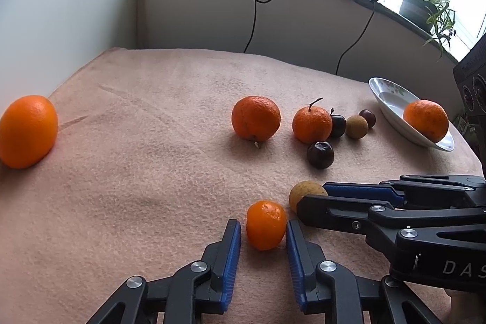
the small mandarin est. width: 2.2 centimetres
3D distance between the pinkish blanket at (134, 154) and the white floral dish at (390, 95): 39.2 centimetres
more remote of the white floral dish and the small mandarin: the white floral dish
